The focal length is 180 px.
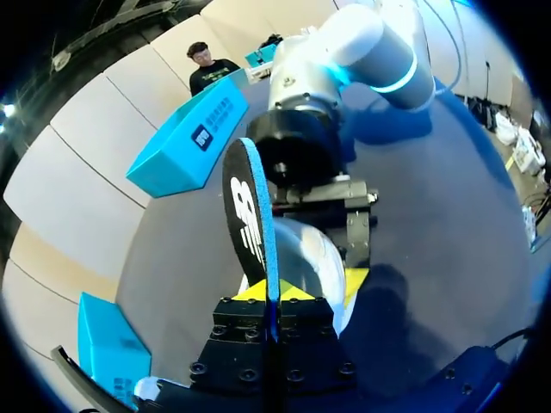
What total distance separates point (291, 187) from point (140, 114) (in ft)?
6.887

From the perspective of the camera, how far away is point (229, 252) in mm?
271

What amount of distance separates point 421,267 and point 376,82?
0.230 metres

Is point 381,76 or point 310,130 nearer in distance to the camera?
point 310,130

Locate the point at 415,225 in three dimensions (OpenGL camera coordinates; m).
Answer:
(0.167, -0.018, -0.167)

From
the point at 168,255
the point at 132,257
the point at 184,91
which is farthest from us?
the point at 184,91

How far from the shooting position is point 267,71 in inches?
55.05

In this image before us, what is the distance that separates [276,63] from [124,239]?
6.016 ft

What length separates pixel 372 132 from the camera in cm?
26.4

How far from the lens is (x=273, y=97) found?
18.5cm

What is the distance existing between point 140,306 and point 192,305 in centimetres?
21.0

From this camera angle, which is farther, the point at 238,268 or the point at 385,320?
the point at 238,268

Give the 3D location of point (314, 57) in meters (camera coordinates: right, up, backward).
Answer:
(0.054, 0.206, -0.175)

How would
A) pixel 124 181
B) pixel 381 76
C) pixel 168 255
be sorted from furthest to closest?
pixel 124 181, pixel 168 255, pixel 381 76

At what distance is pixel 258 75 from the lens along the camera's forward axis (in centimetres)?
145.6

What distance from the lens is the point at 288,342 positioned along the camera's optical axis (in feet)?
0.201

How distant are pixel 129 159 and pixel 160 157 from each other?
1.598 m

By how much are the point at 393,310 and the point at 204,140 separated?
48.0 centimetres

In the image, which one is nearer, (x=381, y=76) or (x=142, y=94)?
(x=381, y=76)

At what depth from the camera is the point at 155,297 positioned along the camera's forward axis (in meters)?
0.299

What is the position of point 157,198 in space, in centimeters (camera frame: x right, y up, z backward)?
(-39.1, 4.2, -52.4)

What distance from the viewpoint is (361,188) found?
13.8 cm

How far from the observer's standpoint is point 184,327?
0.233m
